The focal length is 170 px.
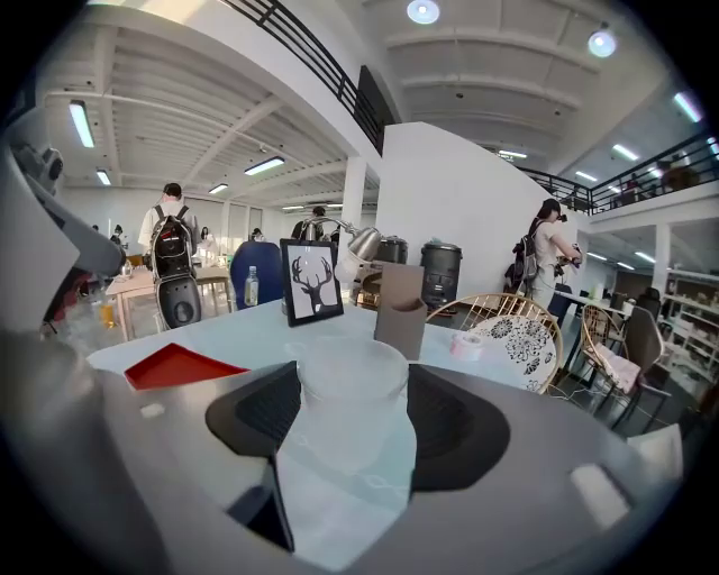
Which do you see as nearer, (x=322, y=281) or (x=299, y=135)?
(x=322, y=281)

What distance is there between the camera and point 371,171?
278.9cm

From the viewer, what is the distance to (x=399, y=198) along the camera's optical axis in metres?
2.870

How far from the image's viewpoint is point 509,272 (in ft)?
6.932

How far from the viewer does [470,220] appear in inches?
93.71

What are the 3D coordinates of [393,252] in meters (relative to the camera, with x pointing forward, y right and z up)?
(2.421, 0.536, 0.440)

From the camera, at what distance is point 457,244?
2.513 m

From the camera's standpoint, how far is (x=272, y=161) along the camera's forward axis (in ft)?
7.618

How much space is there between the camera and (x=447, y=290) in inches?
86.03

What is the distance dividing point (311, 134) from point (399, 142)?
1734 mm

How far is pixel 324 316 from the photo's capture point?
40.9 centimetres

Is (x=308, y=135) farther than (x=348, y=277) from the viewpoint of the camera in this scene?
Yes

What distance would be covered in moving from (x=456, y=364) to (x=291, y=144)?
3.482 metres

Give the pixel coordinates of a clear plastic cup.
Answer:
[354, 381]

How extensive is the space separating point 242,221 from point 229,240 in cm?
75.0

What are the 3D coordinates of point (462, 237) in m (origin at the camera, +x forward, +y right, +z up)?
(2.471, 1.722, 0.732)

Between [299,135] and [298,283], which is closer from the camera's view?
[298,283]

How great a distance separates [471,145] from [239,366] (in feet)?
12.717
